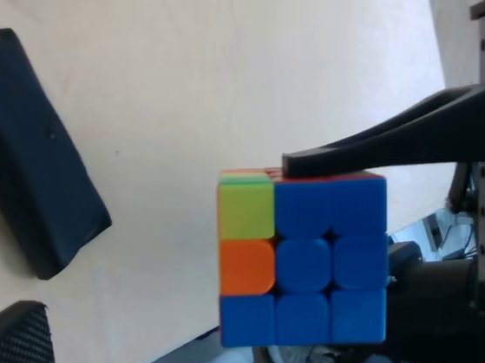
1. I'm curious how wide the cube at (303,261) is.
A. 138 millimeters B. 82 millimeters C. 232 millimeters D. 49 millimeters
D
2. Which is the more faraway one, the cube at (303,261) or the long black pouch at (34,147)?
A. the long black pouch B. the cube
A
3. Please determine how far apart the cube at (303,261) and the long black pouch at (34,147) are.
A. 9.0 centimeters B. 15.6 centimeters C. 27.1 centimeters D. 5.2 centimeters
C
